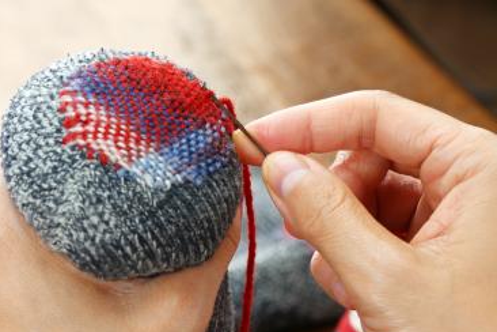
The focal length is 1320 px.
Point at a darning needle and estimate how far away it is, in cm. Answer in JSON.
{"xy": [239, 125], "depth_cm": 44.1}
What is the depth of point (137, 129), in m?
0.416
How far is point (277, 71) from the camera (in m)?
0.733
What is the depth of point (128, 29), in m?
0.755
